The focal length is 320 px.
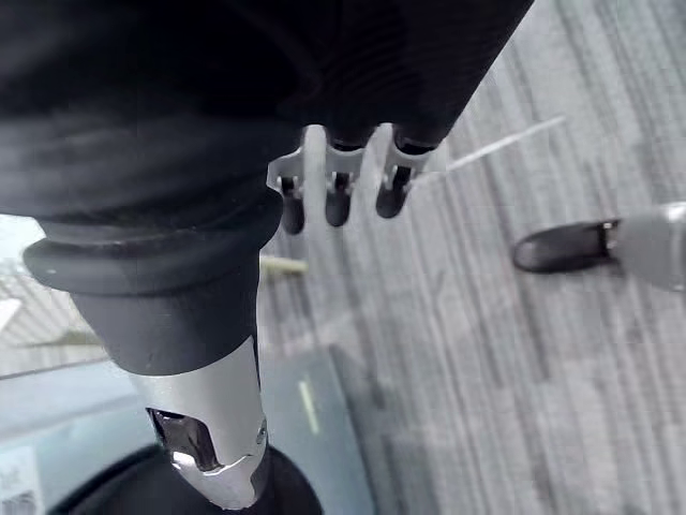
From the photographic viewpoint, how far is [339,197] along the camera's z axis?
0.559 feet

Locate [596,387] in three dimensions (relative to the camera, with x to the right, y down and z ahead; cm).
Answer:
(41.2, 18.4, 50.7)

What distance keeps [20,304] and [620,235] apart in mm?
914

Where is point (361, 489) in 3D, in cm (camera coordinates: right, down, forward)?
(4.9, 39.1, 57.9)

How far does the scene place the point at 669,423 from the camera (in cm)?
45.8

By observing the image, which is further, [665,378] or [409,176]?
[665,378]

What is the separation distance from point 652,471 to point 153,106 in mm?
725

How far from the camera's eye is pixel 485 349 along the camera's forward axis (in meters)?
0.588

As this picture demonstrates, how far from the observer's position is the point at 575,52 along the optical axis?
0.526 meters

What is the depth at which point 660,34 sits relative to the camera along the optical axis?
47.0 cm

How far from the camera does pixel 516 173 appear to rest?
56.7cm

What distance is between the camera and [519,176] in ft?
1.852

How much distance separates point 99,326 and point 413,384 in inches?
26.40

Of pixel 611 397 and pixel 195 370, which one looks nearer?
pixel 195 370

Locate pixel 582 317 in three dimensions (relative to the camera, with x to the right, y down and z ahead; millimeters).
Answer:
(398, 74, 518)

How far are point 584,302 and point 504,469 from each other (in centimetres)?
32.0

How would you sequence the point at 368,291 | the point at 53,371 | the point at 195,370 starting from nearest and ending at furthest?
the point at 195,370
the point at 53,371
the point at 368,291

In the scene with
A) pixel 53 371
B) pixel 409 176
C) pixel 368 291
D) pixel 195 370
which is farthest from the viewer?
pixel 368 291

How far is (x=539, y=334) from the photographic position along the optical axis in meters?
0.546

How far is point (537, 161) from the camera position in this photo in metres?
0.551

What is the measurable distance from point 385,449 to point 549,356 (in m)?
0.364
